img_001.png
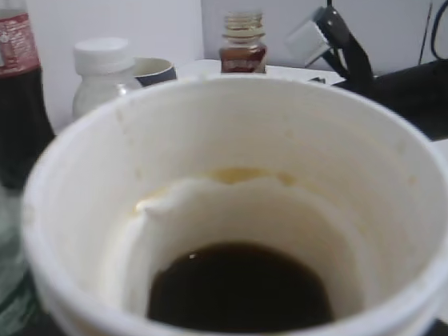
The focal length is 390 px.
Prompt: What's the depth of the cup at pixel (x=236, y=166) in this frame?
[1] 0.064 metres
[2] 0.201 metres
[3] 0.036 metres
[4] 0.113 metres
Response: [4] 0.113 metres

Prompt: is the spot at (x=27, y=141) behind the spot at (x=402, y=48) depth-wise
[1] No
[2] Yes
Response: [1] No

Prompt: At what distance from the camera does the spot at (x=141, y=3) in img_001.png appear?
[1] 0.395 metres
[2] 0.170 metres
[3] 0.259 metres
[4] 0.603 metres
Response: [4] 0.603 metres

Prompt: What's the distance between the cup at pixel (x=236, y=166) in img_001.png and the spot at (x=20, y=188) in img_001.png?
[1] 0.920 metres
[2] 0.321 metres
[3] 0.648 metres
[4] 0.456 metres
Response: [2] 0.321 metres

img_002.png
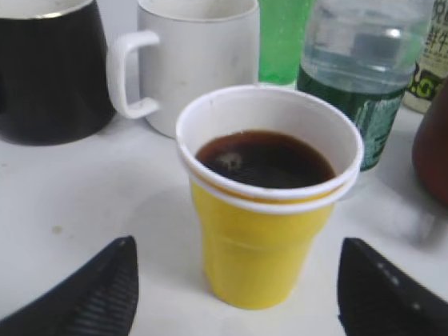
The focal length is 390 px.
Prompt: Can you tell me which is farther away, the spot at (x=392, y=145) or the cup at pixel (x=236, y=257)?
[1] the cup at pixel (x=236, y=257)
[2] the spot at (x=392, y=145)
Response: [2] the spot at (x=392, y=145)

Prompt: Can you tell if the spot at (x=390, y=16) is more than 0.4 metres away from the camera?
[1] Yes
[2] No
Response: [2] No

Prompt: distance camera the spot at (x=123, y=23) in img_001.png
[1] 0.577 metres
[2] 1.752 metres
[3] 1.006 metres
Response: [1] 0.577 metres

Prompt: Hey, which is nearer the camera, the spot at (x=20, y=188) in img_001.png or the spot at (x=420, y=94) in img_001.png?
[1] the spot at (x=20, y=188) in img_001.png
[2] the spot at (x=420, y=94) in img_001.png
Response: [2] the spot at (x=420, y=94) in img_001.png

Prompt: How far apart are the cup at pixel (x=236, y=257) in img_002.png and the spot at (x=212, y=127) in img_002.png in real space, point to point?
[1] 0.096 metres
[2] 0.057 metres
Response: [2] 0.057 metres

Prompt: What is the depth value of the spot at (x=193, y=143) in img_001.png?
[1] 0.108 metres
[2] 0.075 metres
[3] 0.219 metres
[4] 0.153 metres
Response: [1] 0.108 metres

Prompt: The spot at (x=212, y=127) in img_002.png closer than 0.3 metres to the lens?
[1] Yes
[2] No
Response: [1] Yes

